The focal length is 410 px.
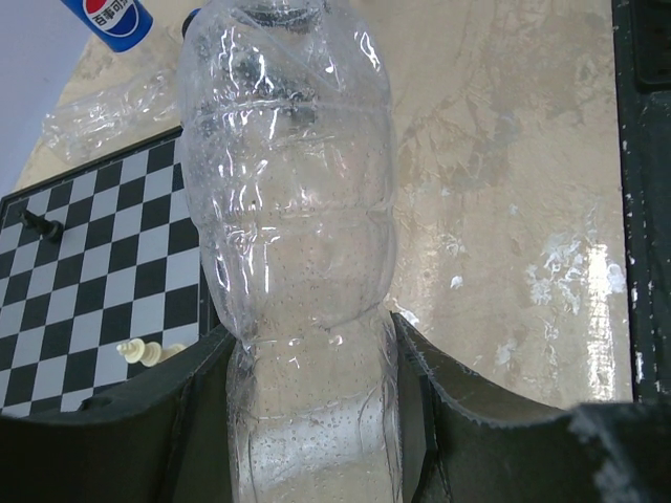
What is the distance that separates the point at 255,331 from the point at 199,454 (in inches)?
1.27

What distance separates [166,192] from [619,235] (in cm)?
39.4

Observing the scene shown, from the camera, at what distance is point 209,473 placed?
0.099 metres

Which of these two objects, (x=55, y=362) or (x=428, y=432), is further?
(x=55, y=362)

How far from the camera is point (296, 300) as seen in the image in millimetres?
88

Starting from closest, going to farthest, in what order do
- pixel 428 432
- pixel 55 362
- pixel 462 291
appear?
pixel 428 432 < pixel 462 291 < pixel 55 362

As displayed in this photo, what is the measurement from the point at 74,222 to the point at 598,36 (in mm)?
538

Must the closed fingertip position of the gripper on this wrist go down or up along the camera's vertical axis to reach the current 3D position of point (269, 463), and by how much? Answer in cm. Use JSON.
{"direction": "down", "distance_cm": 2.2}

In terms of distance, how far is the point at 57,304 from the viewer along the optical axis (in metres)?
0.403

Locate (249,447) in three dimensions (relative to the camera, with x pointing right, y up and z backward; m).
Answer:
(-0.021, -0.043, -0.091)

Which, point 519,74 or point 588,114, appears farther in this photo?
point 519,74

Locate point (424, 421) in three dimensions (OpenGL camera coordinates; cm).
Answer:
(1.7, -3.5, -8.6)

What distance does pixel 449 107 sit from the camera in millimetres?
361

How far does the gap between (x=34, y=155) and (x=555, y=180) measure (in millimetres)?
651

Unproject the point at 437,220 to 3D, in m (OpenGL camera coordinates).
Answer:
(0.075, 0.027, -0.323)

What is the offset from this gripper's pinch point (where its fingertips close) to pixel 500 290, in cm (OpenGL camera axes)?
(12.0, -0.1, -13.9)

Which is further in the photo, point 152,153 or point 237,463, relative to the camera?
point 152,153

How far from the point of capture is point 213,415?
103 millimetres

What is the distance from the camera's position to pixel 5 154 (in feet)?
1.864

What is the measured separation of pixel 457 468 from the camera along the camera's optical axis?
0.064m

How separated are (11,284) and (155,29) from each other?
327 mm

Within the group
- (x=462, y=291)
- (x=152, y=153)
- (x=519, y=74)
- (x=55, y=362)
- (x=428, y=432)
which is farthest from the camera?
(x=152, y=153)

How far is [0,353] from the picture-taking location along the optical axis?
1.326ft

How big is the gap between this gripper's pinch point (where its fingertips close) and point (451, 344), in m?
0.165

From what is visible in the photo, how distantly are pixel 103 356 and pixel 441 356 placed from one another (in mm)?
355

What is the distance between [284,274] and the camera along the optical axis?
87 mm

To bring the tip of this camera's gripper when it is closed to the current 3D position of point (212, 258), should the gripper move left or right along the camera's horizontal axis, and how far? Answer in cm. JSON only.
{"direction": "left", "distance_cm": 2.1}
